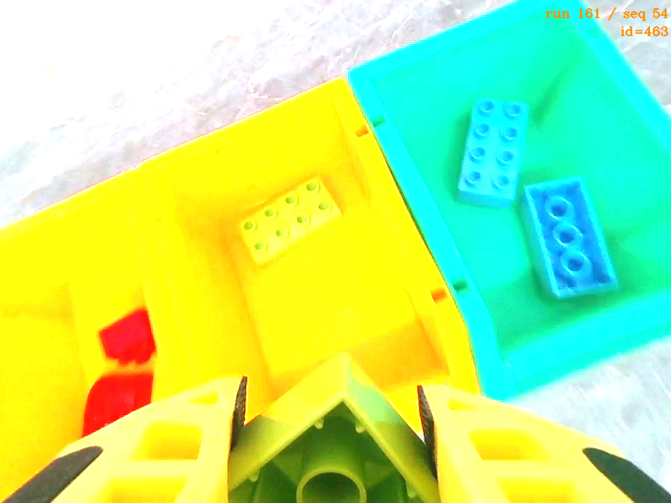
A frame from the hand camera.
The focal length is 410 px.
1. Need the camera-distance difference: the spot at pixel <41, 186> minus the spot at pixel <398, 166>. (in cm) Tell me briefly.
Roughly 12.9 cm farther from the camera.
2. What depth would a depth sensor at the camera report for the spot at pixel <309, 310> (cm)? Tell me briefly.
About 25.9 cm.
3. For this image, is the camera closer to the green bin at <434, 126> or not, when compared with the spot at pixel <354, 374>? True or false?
false
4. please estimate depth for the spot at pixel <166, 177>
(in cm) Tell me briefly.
Looks like 21.6 cm.
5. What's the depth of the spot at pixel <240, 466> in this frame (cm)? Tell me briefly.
7.0 cm from the camera.
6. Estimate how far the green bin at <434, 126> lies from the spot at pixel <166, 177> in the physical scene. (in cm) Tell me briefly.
Roughly 17.1 cm in a straight line.
